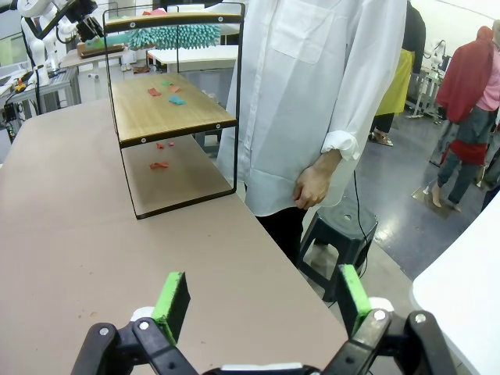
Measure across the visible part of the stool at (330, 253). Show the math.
Actual size ≈ 45.4 cm
Edges: (316, 282), (356, 203)
Size in the image = √((356 − 316)² + (282 − 203)²) = 89 px
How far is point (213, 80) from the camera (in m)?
3.97
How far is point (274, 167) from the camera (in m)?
0.72
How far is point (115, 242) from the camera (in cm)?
45.0
